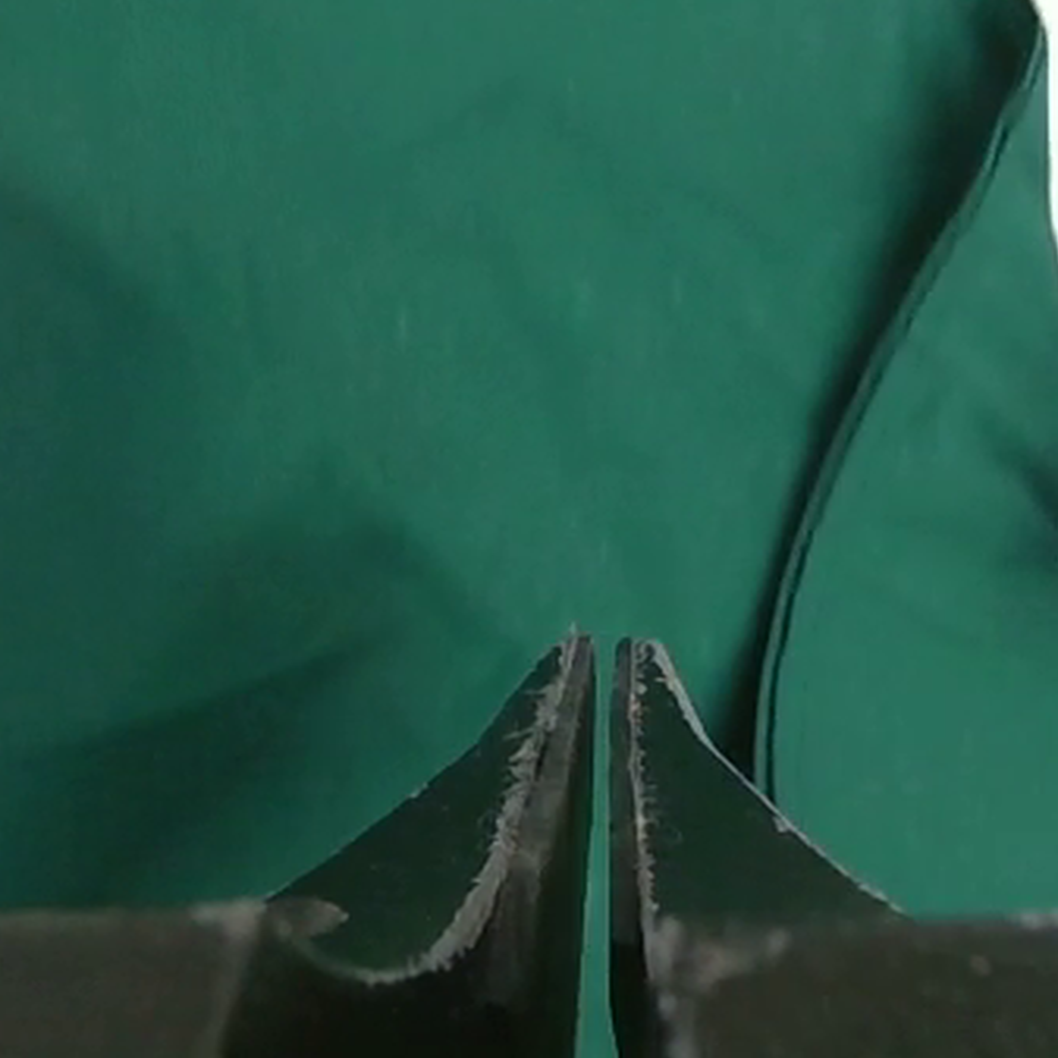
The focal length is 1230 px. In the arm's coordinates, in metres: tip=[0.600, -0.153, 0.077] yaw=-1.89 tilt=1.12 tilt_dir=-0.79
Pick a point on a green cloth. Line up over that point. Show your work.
Green cloth: at (422, 158)
Where the gripper would land: (369, 633)
Gap right in the picture ≈ 0.006 m
Gap up in the picture ≈ 0.076 m
Picture right, in the arm's axes = (cos(yaw), sin(yaw)) = (cos(-1.89), sin(-1.89)) = (-0.314, -0.949)
Picture up, in the arm's axes = (-sin(yaw), cos(yaw)) = (0.949, -0.314)
Move = gap right × picture right + gap up × picture up = 0.006 × (-0.314, -0.949) + 0.076 × (0.949, -0.314) = (0.070, -0.030) m
Goal = tip + move = (0.600, -0.153) + (0.070, -0.030) = (0.670, -0.183) m
Length of the move = √(0.070² + (-0.030)²) = 0.076 m
Lined up before moving (within 0.02 m)? 0.076 ≥ 0.02, so no
